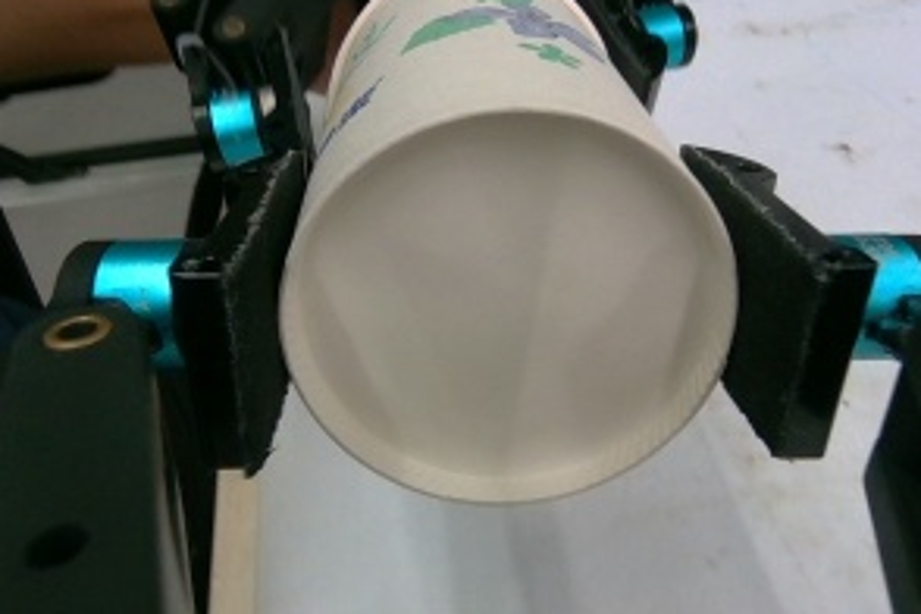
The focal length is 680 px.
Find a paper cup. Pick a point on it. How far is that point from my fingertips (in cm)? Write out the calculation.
Where the fingertips would meet: pixel (491, 277), depth ≈ 11.2 cm
Paper cup: pixel (509, 280), depth ≈ 8.1 cm
Ahead = object depth − fingertip depth = 8.1 − 11.2 = -3.1 cm
Right of the fingertips ≈ 0.0 cm
Down from the fingertips ≈ -0.1 cm
Total distance = √(ahead² + right² + down²) = √((-3.1)² + 0.0² + (-0.1)²) = 3.1 cm
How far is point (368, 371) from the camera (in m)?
0.086
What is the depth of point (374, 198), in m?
0.077
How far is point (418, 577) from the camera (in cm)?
18.2
